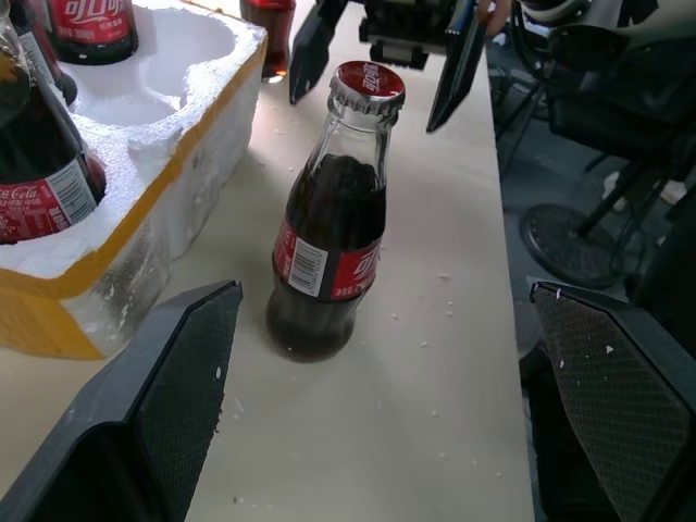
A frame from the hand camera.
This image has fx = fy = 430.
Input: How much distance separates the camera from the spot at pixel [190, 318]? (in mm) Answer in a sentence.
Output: Measured from the camera, the spot at pixel [190, 318] is 74 millimeters away.
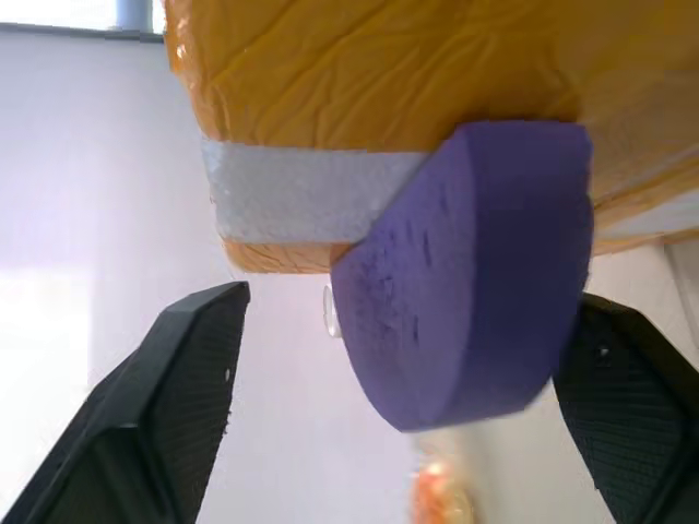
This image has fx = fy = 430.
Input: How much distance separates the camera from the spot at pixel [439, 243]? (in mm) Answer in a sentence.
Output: Measured from the camera, the spot at pixel [439, 243] is 67 millimeters away.
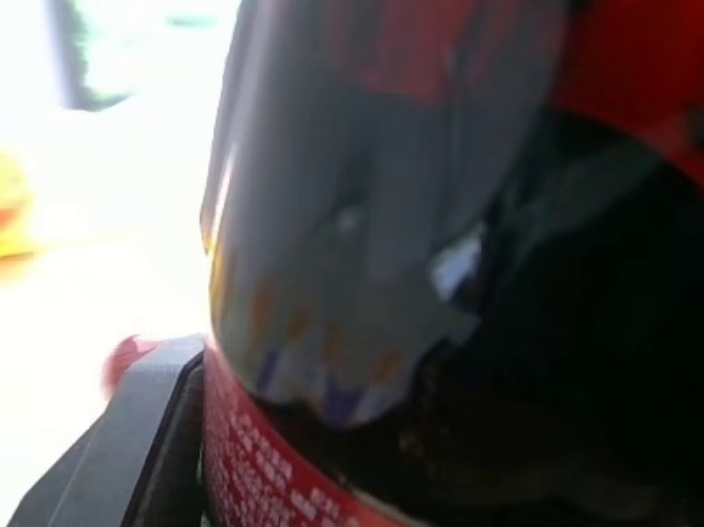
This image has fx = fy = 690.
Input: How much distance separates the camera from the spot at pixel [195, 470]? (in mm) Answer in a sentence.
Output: Measured from the camera, the spot at pixel [195, 470] is 71 millimeters away.
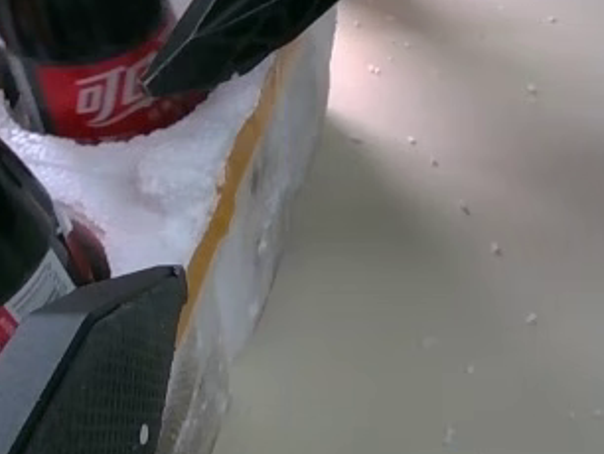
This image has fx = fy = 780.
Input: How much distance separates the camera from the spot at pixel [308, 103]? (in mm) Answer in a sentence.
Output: Measured from the camera, the spot at pixel [308, 103] is 302 millimeters away.
